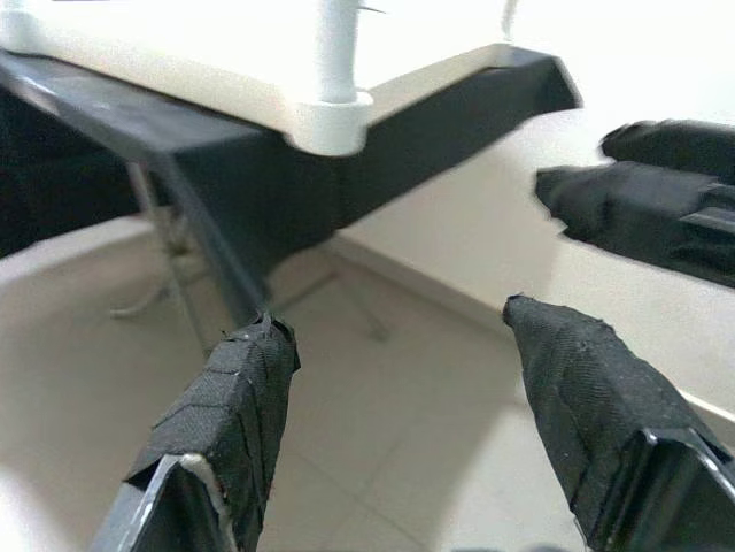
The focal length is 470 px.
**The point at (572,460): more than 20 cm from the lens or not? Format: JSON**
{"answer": false}

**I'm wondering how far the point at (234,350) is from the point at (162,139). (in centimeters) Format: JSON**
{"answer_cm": 26.9}

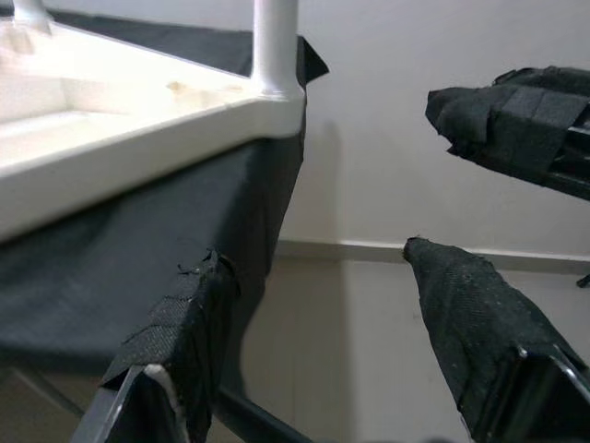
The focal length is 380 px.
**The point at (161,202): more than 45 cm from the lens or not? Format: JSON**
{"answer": false}

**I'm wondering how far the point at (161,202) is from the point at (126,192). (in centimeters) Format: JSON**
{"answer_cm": 3.2}

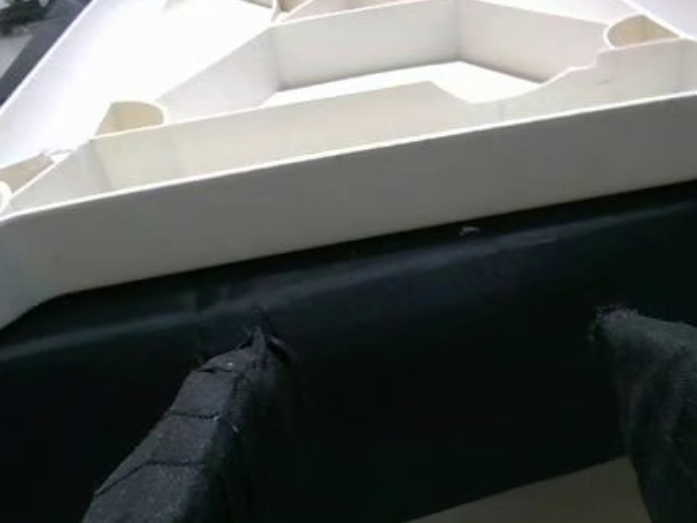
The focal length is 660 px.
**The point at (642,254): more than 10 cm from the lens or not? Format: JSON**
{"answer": true}

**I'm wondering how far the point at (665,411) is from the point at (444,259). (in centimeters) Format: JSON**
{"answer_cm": 14.2}

